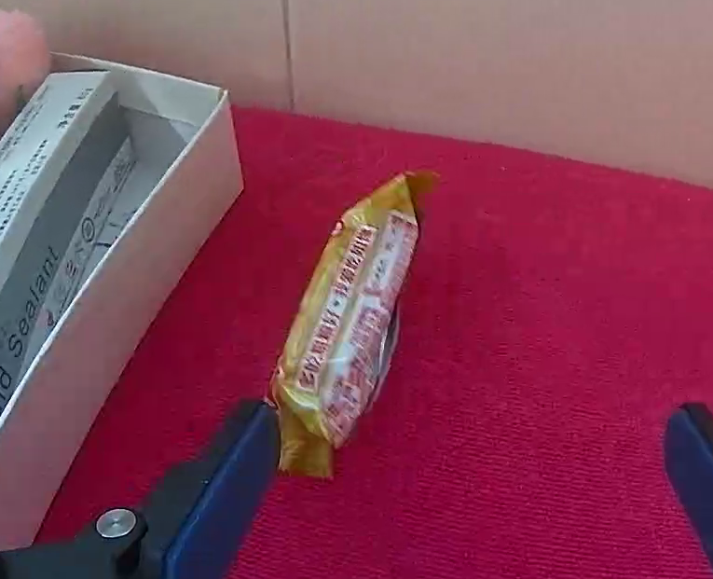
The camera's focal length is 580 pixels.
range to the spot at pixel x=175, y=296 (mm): 181
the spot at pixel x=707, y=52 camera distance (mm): 165
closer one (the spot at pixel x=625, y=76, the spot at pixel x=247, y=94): spot at pixel x=625, y=76
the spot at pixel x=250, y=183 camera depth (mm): 212
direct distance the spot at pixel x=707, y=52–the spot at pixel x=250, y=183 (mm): 176
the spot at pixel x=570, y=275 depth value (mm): 179
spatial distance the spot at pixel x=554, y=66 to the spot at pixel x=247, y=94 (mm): 130
